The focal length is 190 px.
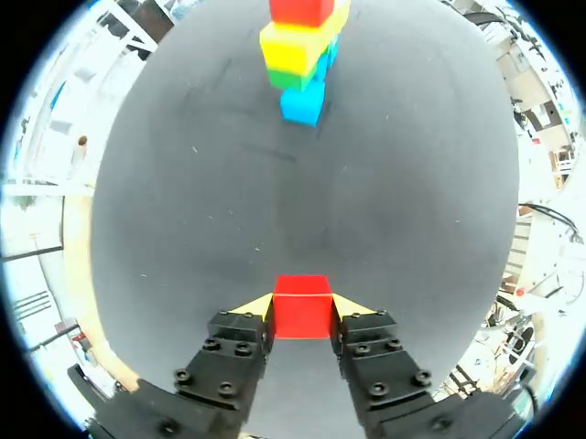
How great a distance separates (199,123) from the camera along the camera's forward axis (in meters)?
0.165

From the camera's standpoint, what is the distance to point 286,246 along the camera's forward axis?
0.171m

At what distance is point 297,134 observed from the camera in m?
0.164

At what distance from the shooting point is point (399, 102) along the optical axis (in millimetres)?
156

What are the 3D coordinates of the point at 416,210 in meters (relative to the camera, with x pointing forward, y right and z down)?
(0.164, 0.111, -0.012)

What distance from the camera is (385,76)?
15.4 cm

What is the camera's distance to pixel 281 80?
11.7 cm

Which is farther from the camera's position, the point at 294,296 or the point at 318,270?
the point at 318,270

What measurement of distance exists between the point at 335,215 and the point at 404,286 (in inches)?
4.07

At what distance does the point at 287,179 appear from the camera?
167mm

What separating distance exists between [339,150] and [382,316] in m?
0.140

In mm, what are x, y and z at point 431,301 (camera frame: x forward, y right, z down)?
(168, 147, 88)

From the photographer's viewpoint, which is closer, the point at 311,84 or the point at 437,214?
the point at 311,84

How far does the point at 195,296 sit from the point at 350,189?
0.636 feet

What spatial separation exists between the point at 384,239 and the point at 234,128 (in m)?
0.178

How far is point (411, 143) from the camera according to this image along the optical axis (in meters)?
0.159

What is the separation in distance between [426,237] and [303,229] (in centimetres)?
12.4

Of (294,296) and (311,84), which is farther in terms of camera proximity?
(311,84)

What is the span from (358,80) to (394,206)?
138 millimetres

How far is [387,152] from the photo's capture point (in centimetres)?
16.1

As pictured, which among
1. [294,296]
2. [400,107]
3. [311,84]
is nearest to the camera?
[294,296]

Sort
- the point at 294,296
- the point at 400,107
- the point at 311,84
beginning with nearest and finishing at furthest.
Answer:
the point at 294,296 < the point at 311,84 < the point at 400,107

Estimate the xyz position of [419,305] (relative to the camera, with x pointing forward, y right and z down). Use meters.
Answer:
(0.169, 0.130, 0.091)
